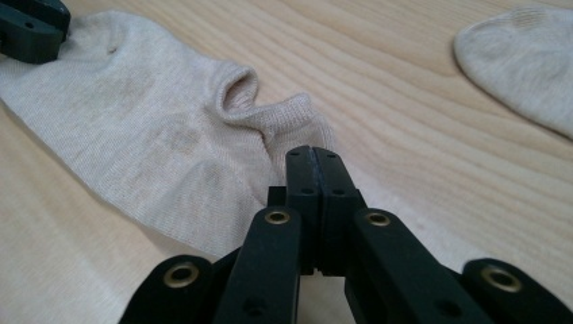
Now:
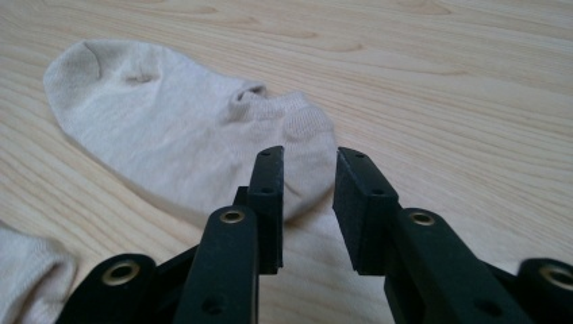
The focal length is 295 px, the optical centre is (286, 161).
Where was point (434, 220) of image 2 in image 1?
on the gripper
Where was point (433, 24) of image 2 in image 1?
out of view
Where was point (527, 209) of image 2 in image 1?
out of view
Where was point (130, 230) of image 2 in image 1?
[279, 86]
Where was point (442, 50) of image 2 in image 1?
out of view
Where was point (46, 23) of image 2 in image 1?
out of view
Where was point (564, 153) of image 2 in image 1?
out of view
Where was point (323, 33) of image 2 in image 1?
out of view
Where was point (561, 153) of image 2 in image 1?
out of view
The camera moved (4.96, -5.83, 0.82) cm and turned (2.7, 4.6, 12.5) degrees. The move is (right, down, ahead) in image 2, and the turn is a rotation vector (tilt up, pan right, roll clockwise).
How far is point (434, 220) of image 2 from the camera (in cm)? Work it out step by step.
Match in image 1: it moves with the camera, so can't triangulate
Depth ≈ 6.9 cm
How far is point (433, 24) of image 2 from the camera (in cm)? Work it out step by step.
Match in image 1: out of view, so can't triangulate
Depth ≈ 20.4 cm
